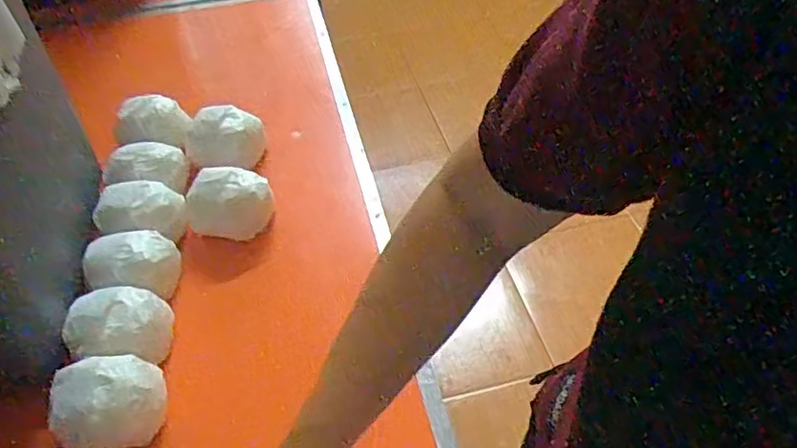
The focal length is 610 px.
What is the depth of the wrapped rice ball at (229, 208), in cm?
65.6
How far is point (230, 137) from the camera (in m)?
0.70
